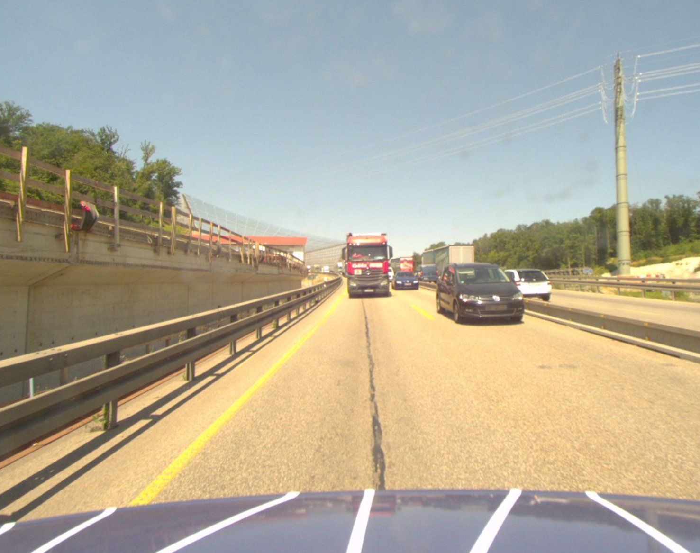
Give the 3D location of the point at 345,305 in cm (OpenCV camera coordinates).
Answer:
(-16, 142, 2121)

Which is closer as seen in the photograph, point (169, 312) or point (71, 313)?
point (71, 313)

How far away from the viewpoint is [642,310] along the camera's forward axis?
14.6 m

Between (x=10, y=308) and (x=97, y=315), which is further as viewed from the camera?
(x=97, y=315)

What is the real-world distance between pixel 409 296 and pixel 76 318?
56.4 feet

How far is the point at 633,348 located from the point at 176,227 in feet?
49.1

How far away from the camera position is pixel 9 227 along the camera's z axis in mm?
9112

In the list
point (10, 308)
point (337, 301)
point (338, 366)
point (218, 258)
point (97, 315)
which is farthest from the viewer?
point (337, 301)

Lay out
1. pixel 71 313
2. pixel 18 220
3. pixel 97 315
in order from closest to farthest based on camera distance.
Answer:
pixel 18 220
pixel 71 313
pixel 97 315

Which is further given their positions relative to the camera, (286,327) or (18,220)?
(286,327)

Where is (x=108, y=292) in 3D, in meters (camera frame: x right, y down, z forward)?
(-7.75, 0.51, 14.34)

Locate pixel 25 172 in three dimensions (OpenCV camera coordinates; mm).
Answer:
(-6670, -2149, 9256)

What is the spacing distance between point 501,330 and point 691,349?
16.0 ft

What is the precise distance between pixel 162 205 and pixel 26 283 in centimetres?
556

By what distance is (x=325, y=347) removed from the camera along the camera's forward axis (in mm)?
9614

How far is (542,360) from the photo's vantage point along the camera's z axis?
7405 millimetres

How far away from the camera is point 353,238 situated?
26.0 metres

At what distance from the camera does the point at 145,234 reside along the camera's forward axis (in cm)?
1477

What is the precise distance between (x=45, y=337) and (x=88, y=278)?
1.81 m

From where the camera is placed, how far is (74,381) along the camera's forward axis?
3977mm

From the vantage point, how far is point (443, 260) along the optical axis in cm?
4771

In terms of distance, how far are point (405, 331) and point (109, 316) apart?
9.71m

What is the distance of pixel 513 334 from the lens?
1022 centimetres
